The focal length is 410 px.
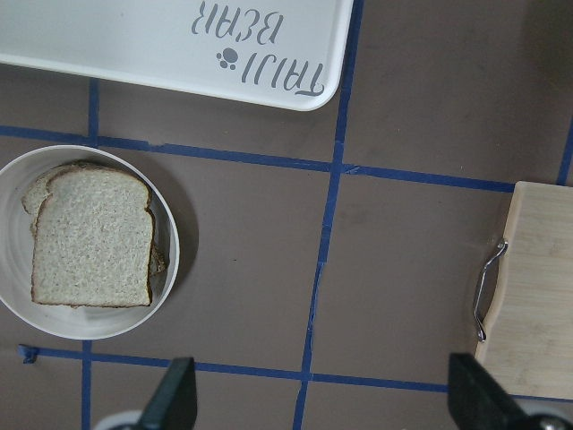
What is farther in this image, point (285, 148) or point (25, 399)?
point (25, 399)

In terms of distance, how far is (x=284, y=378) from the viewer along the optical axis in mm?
473

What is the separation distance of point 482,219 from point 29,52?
482mm

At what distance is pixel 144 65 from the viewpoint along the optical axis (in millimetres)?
397

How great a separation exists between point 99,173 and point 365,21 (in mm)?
289

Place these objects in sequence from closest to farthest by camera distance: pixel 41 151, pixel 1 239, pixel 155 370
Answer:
1. pixel 41 151
2. pixel 1 239
3. pixel 155 370

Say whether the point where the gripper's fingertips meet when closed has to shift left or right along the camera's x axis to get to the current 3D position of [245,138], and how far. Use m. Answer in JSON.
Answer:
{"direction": "left", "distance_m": 0.057}

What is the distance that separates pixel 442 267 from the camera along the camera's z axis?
0.450m

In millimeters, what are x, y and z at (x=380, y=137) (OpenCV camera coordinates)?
(90, -76, 420)

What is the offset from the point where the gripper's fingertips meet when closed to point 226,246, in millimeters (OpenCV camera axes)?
(-80, -23, 281)

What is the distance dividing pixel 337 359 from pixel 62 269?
0.302m

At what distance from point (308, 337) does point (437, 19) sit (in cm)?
35.4

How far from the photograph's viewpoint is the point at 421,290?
0.455m

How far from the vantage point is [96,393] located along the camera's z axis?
1.549 ft

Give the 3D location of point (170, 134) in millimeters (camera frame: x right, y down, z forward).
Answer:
(-121, -78, 415)

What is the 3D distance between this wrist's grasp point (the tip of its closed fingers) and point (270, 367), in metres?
0.333

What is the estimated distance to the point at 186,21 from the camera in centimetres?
39.1

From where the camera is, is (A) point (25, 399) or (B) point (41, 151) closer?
(B) point (41, 151)

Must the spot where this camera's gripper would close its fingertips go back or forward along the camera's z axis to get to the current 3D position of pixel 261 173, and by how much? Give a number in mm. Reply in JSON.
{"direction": "forward", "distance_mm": 264}

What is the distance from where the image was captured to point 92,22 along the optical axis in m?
0.388

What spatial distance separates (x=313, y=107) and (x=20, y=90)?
28.7cm

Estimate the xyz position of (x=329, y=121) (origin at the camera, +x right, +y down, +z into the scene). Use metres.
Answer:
(0.037, -0.091, 0.415)

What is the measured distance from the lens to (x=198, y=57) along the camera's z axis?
39.7 centimetres

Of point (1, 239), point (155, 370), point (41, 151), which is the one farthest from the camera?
point (155, 370)

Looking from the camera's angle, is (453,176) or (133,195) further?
(453,176)

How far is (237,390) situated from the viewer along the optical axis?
474 millimetres

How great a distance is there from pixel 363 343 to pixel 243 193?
0.215 m
